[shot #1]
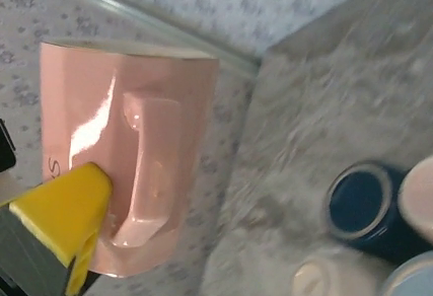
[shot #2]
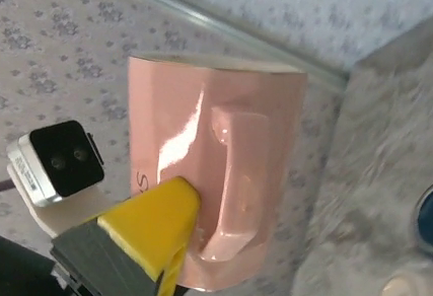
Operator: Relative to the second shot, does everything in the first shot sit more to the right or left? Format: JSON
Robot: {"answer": "left"}
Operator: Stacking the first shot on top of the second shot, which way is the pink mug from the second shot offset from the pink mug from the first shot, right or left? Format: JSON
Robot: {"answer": "right"}
